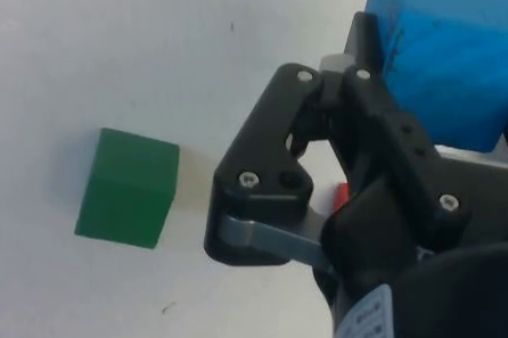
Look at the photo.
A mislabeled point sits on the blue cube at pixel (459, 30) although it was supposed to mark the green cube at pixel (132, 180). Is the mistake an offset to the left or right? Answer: Right.
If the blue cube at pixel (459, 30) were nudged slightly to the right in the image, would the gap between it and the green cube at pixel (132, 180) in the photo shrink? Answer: No.
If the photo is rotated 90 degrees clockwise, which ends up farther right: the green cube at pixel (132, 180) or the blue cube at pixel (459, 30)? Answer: The blue cube.
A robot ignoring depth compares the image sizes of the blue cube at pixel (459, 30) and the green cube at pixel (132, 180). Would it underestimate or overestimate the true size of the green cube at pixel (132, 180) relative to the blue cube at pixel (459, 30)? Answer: Underestimate.
